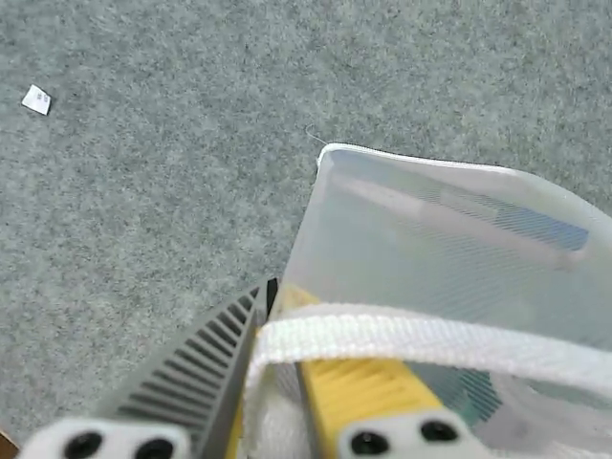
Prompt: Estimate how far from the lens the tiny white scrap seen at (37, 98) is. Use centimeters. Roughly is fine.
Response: 24 cm

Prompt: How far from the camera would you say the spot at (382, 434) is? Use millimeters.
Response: 53 mm

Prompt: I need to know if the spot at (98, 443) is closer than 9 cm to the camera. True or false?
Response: true

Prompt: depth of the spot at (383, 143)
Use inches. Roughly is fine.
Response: 10 in

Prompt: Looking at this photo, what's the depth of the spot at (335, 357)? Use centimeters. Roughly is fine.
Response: 7 cm

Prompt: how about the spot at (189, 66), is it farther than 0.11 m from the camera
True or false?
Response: true

